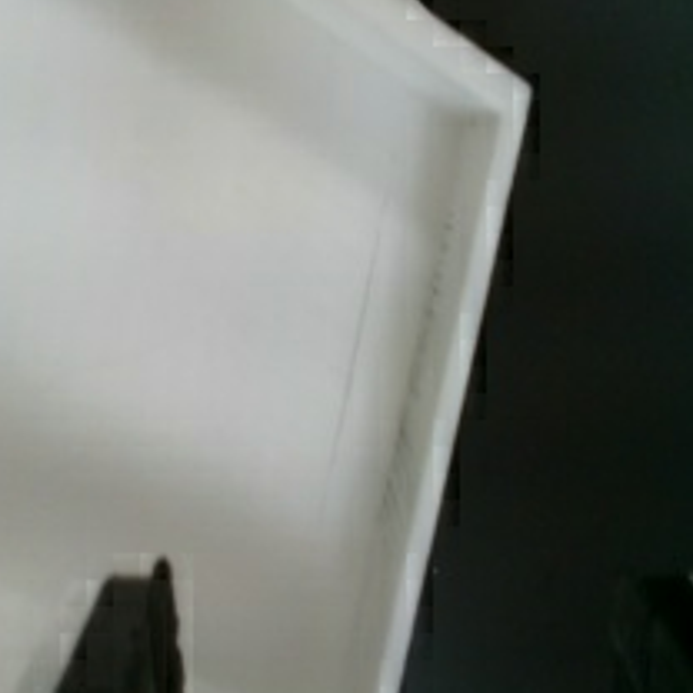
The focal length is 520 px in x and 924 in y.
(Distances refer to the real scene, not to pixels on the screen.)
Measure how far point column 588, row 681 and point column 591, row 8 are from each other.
approximately 12.4 cm
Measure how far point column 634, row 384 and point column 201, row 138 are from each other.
approximately 14.3 cm
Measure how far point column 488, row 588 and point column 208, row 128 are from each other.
approximately 12.1 cm
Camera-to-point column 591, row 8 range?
approximately 15.7 cm
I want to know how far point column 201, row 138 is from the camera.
approximately 15.6 cm
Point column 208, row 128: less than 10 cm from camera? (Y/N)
N
